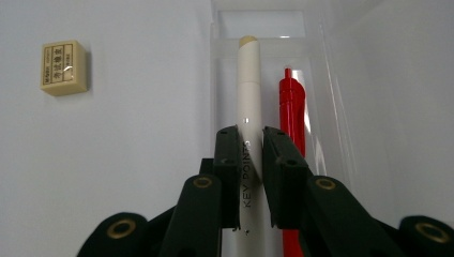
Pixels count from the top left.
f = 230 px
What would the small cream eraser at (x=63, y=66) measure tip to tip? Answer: 1.4 in
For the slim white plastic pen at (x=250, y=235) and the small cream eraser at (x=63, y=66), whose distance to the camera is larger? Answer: the small cream eraser
